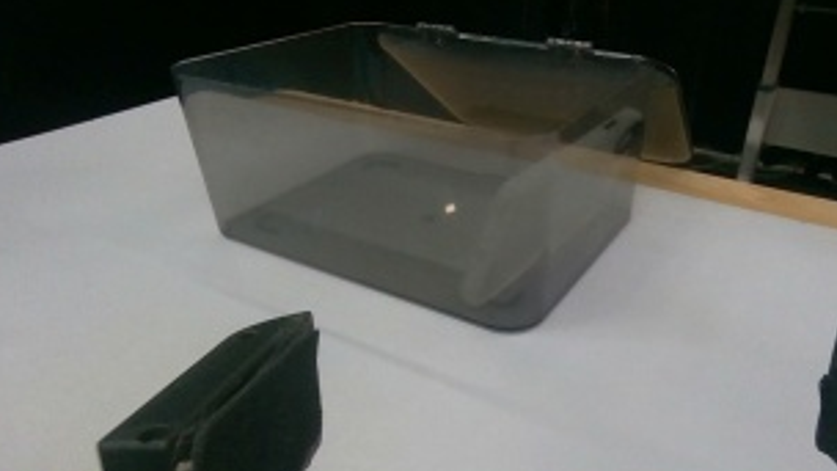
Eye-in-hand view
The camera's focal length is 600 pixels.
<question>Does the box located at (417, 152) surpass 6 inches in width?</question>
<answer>yes</answer>
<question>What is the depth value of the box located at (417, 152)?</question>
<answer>26.0 centimetres, roughly.</answer>
